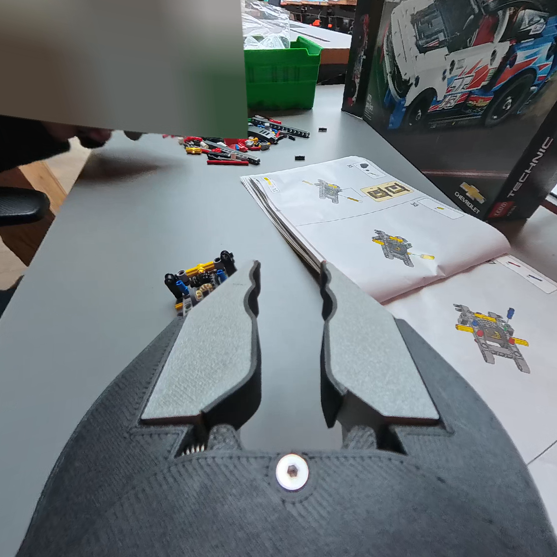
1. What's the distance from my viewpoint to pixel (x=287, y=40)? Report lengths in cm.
65.3 centimetres.
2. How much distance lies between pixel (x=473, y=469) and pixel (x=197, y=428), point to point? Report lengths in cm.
5.9 centimetres.
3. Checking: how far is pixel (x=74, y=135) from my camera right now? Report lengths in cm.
38.6 centimetres.
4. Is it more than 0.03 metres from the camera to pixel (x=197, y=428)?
Yep.
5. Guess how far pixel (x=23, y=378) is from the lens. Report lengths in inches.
7.4 inches.
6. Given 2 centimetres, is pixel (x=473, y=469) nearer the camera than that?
Nope.
